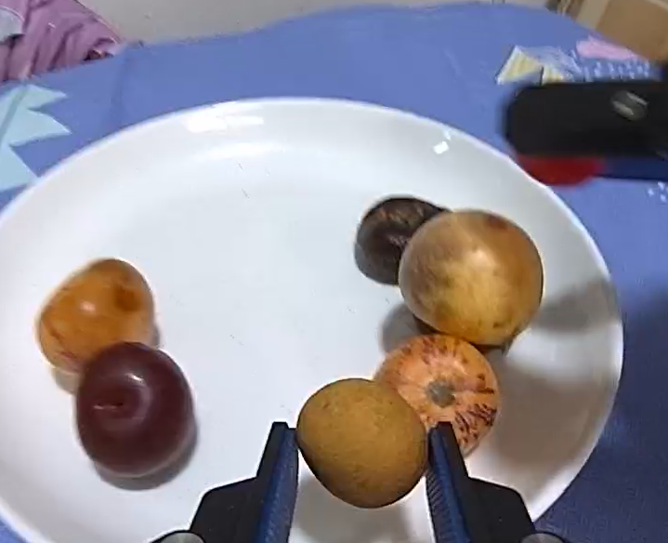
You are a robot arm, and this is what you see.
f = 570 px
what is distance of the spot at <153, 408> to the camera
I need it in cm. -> 15.3 cm
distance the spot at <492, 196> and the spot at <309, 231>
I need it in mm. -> 87 mm
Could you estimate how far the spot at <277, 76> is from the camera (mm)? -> 396 mm
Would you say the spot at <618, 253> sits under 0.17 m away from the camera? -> nope
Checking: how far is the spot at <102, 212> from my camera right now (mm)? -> 257 mm
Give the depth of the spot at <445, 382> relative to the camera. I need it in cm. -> 16.2 cm
